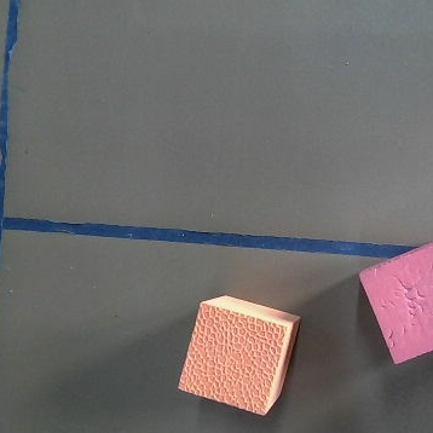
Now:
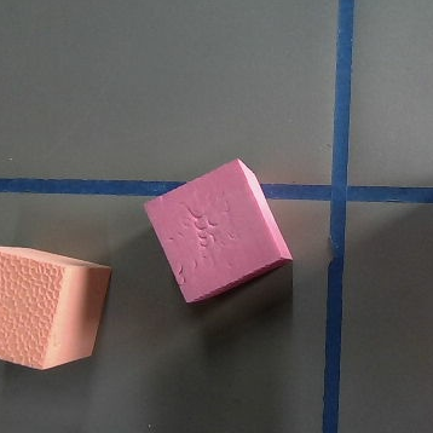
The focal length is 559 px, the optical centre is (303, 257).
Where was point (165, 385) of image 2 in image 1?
[346, 425]
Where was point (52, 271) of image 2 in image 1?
[276, 330]
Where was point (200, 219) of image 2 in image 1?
[410, 291]
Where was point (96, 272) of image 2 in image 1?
[296, 324]
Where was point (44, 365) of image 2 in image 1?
[265, 411]
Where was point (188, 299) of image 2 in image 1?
[396, 361]
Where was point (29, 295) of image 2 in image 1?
[254, 350]
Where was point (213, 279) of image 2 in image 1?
[420, 345]
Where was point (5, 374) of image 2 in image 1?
[200, 407]
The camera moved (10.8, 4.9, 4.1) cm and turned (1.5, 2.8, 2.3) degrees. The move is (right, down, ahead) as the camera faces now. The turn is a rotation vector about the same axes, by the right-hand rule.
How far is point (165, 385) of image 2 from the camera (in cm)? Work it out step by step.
In image 1: (346, 425)
Lens distortion: small
Corrected for the turn = (346, 425) rotated by (-1.5, -2.8, -2.3) degrees = (326, 439)
Shift in x = 326 - 165 = 161 px
Pixels from centre = 326 - 303 = 23 px
Depth = (focal length · move right - pixels from centre · move ahead) / shift = (559 · 10.8 - 23 · 4.1) / 161 = (6037.2 - 94.3) / 161 = 5942.9 / 161 = 36.9 cm
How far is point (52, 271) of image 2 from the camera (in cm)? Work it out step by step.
In image 1: (276, 330)
Lens distortion: small
Corrected for the turn = (276, 330) rotated by (-1.5, -2.8, -2.3) degrees = (252, 347)
Shift in x = 252 - 52 = 200 px
Pixels from centre = 252 - 303 = -51 px
Depth = (focal length · move right - pixels from centre · move ahead) / shift = (559 · 10.8 - (-51) · 4.1) / 200 = (6037.2 - (-209.1)) / 200 = 6246.3 / 200 = 31.2 cm
